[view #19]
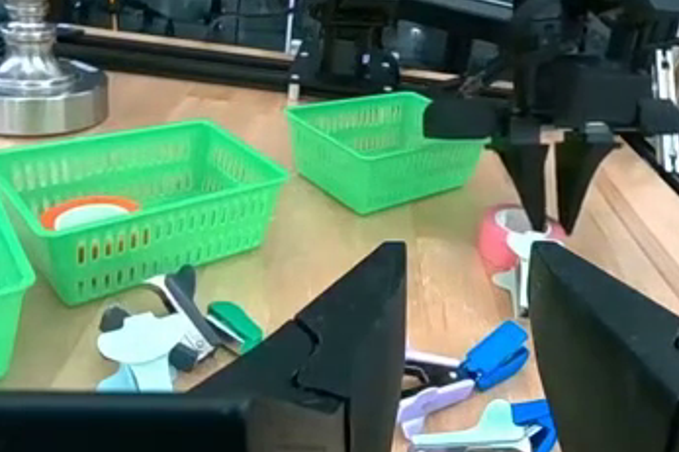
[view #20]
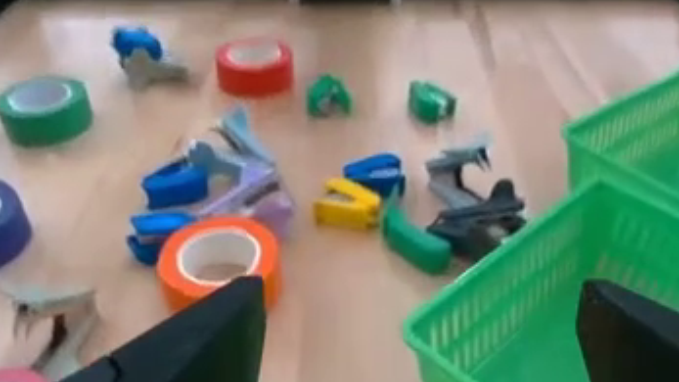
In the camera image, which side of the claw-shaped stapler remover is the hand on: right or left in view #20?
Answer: Right.
